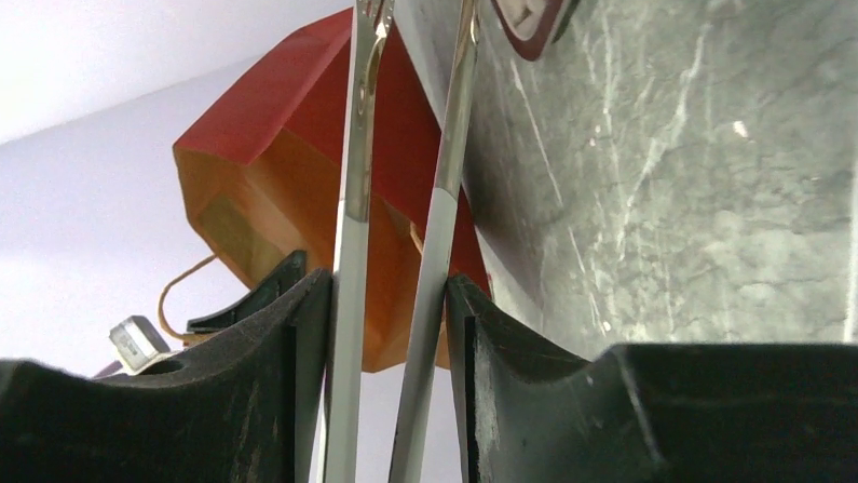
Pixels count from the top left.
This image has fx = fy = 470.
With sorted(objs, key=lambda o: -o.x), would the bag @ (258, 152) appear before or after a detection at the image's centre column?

after

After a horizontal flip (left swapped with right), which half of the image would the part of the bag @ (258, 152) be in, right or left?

right

